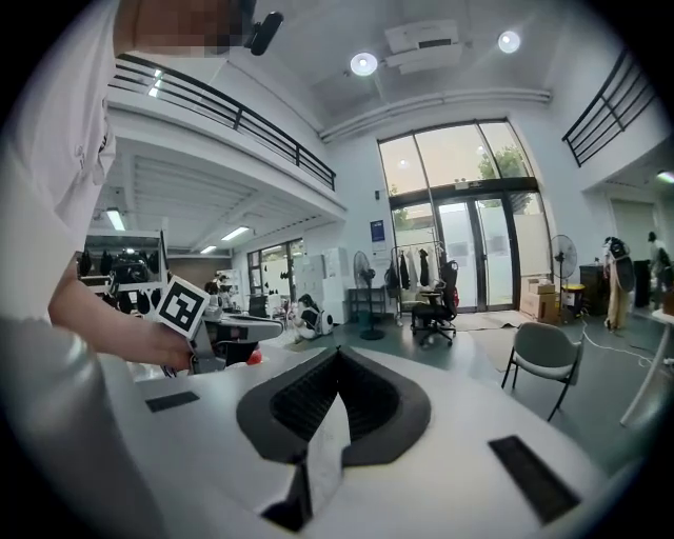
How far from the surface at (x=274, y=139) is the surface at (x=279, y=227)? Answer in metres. 2.511
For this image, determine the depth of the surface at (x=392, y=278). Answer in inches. 124.0
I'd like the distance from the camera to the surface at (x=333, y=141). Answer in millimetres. 3801
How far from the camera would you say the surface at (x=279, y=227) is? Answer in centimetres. 444.5
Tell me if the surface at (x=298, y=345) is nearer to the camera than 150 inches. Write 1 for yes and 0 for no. 1
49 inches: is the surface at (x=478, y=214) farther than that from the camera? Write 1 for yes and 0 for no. 1
